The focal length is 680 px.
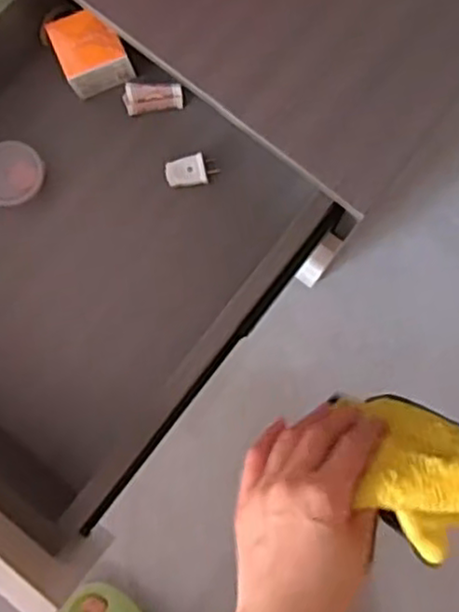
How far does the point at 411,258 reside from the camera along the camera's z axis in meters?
1.193

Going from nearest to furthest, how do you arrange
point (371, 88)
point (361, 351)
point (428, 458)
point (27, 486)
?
point (428, 458) → point (371, 88) → point (27, 486) → point (361, 351)

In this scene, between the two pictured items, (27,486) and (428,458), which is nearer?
(428,458)

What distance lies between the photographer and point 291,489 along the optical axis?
423 mm

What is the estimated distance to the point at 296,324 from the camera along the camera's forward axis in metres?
1.177

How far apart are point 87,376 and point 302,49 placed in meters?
0.388

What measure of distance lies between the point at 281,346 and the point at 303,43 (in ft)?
2.327

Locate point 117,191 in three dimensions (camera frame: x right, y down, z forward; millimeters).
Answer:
(-117, -124, 728)

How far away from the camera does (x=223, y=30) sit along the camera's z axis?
21.45 inches

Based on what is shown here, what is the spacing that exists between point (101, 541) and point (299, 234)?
1.138 ft

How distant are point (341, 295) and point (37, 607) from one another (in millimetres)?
748

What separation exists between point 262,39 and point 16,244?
0.345m

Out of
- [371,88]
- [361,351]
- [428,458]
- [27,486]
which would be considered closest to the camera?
[428,458]

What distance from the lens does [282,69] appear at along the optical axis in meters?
0.539

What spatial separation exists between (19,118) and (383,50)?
0.391m

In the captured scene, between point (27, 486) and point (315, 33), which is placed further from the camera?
point (27, 486)

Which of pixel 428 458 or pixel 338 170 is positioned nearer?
pixel 428 458

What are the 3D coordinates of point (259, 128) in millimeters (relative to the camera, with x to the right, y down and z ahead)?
(24, -146, 541)

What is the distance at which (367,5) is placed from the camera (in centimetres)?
53.6

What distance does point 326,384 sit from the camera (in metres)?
1.186

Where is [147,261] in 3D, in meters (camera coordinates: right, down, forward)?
(-0.084, -0.050, 0.728)

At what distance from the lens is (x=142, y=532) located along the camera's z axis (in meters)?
1.206

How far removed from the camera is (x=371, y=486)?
425mm
